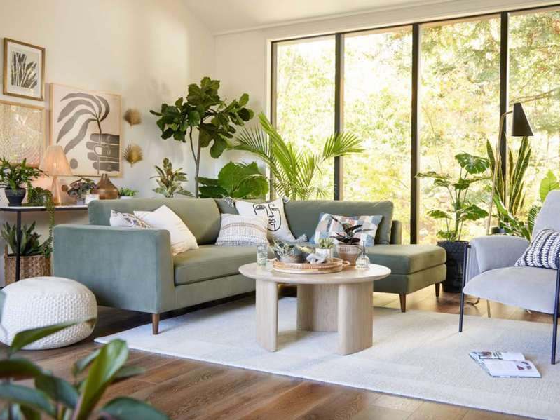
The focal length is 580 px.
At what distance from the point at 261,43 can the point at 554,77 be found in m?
3.34

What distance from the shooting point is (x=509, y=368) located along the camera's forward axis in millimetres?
2748

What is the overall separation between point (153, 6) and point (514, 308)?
4798mm

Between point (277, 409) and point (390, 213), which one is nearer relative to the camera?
point (277, 409)

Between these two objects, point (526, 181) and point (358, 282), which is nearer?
point (358, 282)

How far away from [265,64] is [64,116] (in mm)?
2560

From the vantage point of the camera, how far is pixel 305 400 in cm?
241

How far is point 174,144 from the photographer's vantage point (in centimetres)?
681

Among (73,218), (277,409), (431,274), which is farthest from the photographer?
(73,218)

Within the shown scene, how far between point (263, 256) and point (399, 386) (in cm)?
121

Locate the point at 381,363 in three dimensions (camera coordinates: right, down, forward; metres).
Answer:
(0.50, 0.76, 2.88)

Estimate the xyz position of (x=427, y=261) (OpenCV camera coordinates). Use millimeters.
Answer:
(1121, 393, 4391)

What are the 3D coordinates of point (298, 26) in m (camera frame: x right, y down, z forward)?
(0.21, -2.15, 6.82)

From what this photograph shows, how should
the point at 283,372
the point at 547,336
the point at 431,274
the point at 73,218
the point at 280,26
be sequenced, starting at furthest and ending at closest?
the point at 280,26
the point at 73,218
the point at 431,274
the point at 547,336
the point at 283,372

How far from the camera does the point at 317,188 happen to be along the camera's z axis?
21.9 ft

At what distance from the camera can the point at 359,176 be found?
6589mm

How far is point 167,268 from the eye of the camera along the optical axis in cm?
349

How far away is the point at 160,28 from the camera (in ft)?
21.5

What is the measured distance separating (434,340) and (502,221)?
2473 millimetres

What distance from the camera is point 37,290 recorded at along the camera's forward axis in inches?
123

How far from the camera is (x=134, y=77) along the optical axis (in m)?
6.22

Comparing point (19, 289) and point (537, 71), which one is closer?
point (19, 289)

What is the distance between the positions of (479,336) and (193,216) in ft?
7.74
